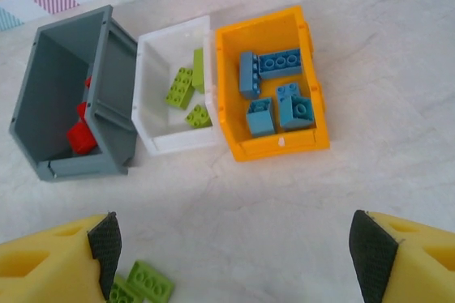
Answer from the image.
Would the lime green brick at (181, 90) overhang the gripper more than the white bin at (165, 51) does?
No.
From the camera's view, would pushing the lime green brick at (181, 90) on its left side make it slide toward the small blue brick at (260, 118)?
Yes.
If this photo were rotated 90 degrees clockwise, would the small blue brick at (260, 118) be above or below the lime green brick at (181, 90)?
Below.
